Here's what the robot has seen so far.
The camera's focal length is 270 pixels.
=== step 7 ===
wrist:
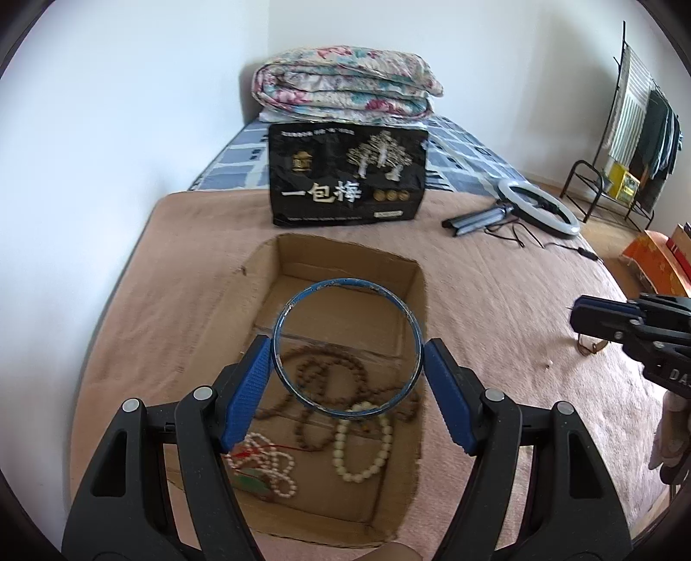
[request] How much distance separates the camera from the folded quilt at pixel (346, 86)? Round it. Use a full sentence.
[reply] Measured from the camera, the folded quilt at pixel (346, 86) is 32 inches away.
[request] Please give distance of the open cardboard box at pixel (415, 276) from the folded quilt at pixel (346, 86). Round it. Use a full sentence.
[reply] From the open cardboard box at pixel (415, 276) to the folded quilt at pixel (346, 86) it is 35 inches.
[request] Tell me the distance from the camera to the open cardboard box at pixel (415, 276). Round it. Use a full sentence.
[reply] Relative to the camera, the open cardboard box at pixel (415, 276) sits at a depth of 11 inches.
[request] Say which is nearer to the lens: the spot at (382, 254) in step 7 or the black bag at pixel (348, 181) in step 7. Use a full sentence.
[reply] Between the spot at (382, 254) in step 7 and the black bag at pixel (348, 181) in step 7, the lens is nearest to the spot at (382, 254) in step 7.
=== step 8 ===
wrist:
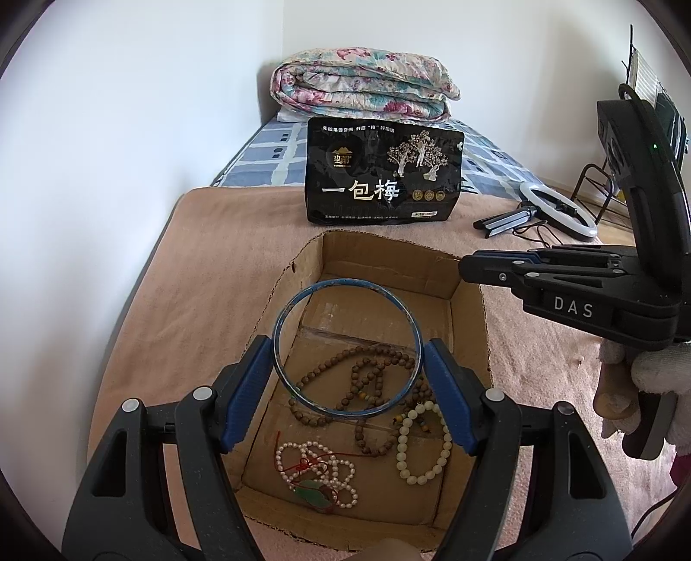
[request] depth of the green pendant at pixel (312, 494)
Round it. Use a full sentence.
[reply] The camera sees the green pendant at pixel (312, 494) at a depth of 6 inches.
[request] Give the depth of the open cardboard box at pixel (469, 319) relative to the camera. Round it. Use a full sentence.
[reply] In camera coordinates, the open cardboard box at pixel (469, 319) has a depth of 9 inches.
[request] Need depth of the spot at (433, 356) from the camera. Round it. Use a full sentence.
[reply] Looking through the camera, the spot at (433, 356) is about 4 inches away.
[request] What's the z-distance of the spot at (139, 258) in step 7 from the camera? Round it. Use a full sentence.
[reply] The distance between the lens and the spot at (139, 258) in step 7 is 12 inches.
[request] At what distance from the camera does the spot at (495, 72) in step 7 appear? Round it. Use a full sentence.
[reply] The spot at (495, 72) in step 7 has a depth from the camera of 42 inches.
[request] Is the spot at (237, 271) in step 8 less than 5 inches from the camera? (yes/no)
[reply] no
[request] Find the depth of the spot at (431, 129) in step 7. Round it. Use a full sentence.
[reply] Relative to the camera, the spot at (431, 129) in step 7 sits at a depth of 39 inches.
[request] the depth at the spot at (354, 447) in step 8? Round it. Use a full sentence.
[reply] The spot at (354, 447) in step 8 is at a depth of 7 inches.
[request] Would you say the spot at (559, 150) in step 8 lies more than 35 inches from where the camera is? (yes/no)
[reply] yes
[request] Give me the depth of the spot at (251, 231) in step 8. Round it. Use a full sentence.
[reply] The distance between the lens and the spot at (251, 231) in step 8 is 14 inches.
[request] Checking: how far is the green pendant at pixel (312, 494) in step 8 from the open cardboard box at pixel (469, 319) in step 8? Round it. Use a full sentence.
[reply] The estimated distance from the open cardboard box at pixel (469, 319) in step 8 to the green pendant at pixel (312, 494) in step 8 is 8 inches.
